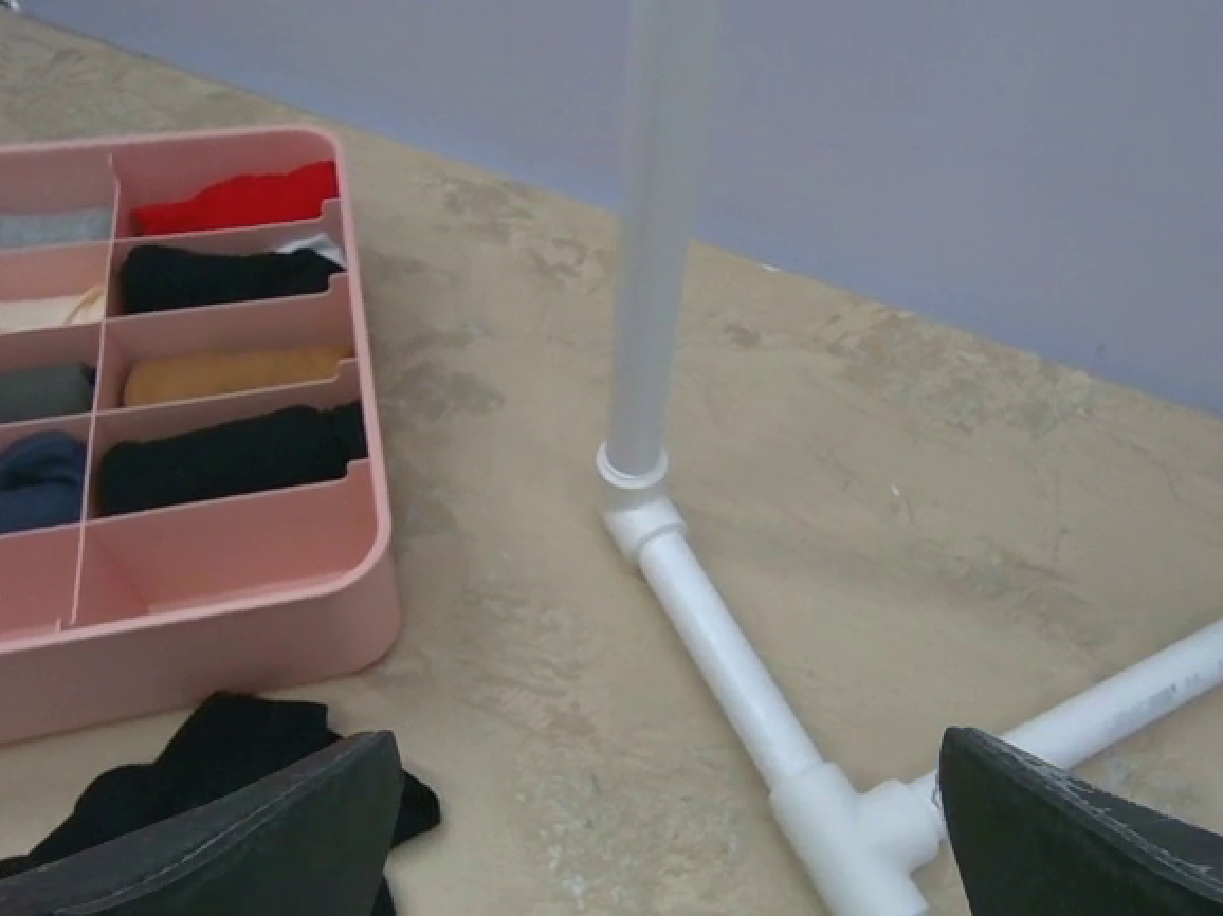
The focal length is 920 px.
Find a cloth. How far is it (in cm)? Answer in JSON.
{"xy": [280, 449], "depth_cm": 38.9}
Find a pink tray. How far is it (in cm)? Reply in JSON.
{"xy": [250, 629], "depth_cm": 34.3}
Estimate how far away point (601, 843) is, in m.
0.372
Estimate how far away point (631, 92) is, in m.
0.279
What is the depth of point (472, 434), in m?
0.491
